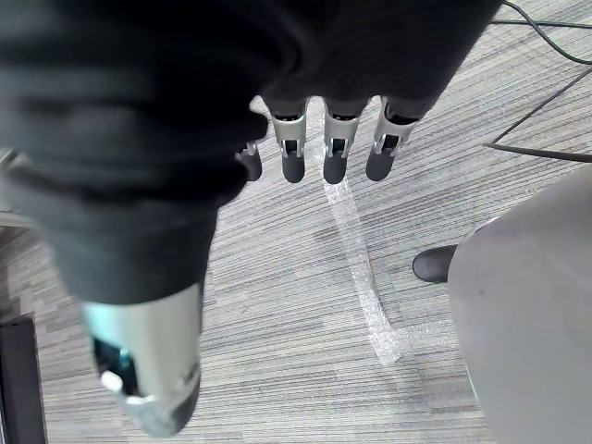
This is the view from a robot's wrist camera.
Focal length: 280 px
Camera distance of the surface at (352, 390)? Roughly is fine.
around 24 inches
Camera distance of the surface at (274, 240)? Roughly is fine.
around 28 inches
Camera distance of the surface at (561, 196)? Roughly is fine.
around 5 inches
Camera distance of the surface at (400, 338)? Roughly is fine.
around 23 inches
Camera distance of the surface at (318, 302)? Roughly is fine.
around 26 inches
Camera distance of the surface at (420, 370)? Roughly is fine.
around 22 inches
